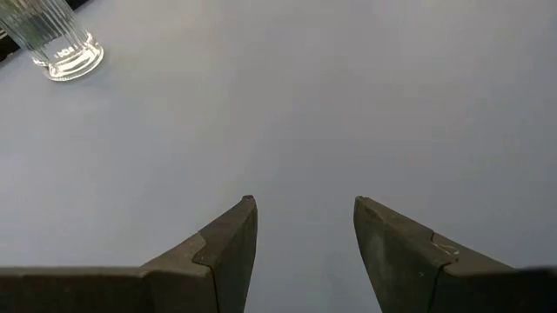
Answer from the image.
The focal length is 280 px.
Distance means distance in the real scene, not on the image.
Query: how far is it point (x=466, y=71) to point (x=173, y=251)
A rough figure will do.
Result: 26 cm
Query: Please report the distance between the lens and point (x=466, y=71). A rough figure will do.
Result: 23 cm
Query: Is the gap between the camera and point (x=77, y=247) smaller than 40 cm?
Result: yes
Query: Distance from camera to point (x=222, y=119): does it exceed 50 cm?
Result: no
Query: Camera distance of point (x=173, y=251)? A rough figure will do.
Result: 6 cm
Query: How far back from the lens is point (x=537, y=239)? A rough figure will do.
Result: 15 cm
